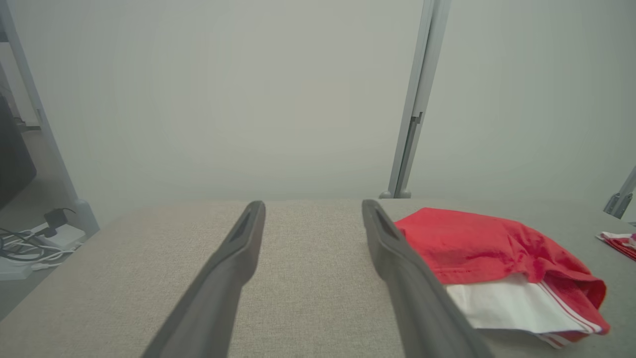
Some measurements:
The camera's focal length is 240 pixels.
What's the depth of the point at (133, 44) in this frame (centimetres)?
About 55.2 centimetres.
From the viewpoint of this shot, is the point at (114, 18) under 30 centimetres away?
No.
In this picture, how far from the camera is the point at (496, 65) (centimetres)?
About 68.2 centimetres.
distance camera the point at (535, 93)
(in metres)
About 0.727 metres.
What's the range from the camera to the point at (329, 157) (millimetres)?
About 754 millimetres.
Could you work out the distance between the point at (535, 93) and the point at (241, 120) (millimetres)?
About 896 millimetres.
